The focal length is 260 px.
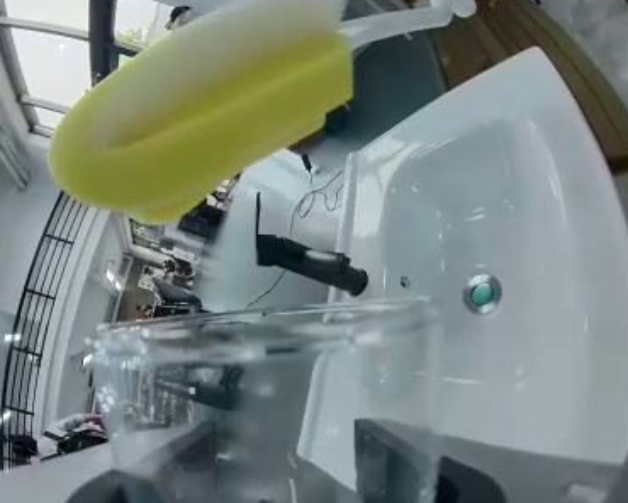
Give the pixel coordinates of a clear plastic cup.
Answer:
(267, 415)

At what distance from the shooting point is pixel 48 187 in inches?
149.84

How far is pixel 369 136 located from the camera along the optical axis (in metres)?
1.601

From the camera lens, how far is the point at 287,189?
7.721 ft

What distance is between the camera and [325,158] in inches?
79.11
